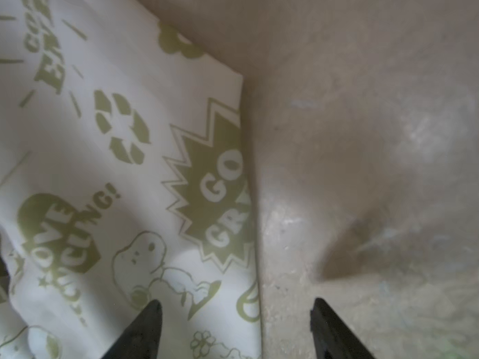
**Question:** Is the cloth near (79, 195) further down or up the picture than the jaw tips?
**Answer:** up

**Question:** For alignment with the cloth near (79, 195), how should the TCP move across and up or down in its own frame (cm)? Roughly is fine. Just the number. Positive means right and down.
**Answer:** (-6, -4)

